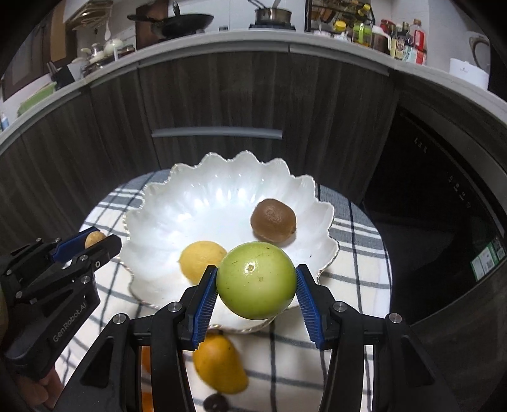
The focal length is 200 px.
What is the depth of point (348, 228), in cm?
30.3
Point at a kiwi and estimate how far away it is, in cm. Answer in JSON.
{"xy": [272, 221], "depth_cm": 24.8}
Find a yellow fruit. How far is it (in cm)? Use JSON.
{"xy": [201, 254], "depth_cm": 20.4}
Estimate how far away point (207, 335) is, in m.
0.171
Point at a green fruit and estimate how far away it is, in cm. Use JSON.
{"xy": [256, 276], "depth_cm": 9.1}
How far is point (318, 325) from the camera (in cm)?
6.3
